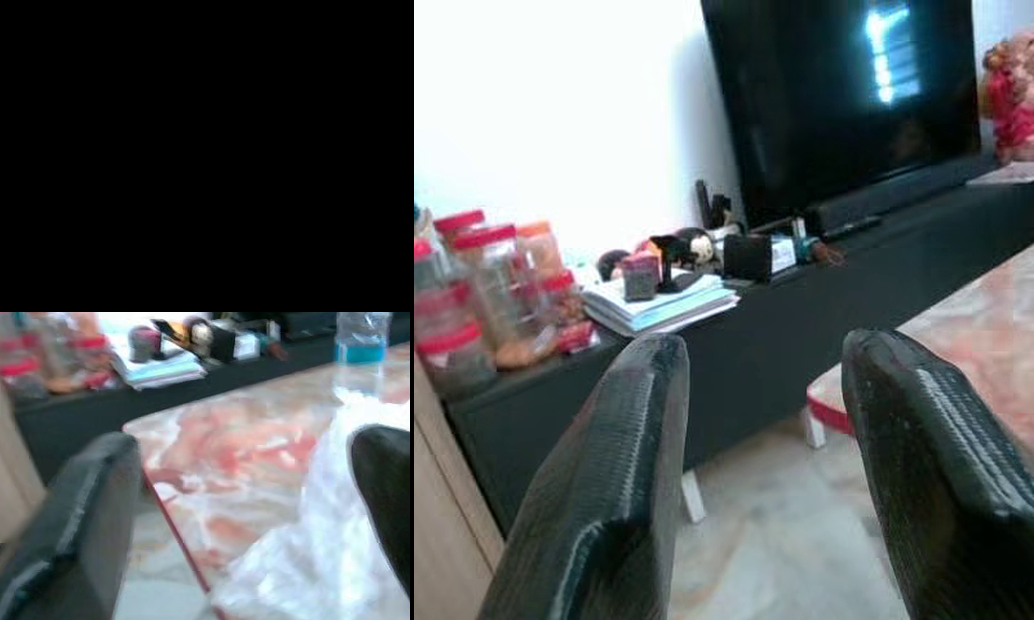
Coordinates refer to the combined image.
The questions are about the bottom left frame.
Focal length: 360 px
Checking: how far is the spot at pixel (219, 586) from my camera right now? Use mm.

197 millimetres

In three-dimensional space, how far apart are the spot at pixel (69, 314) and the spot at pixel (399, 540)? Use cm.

112.4 centimetres

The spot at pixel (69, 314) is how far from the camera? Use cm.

101.7 centimetres

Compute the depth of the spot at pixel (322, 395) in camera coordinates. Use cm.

42.3 centimetres

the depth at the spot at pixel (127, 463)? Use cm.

8.5 centimetres

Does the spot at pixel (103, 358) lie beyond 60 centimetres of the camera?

Yes

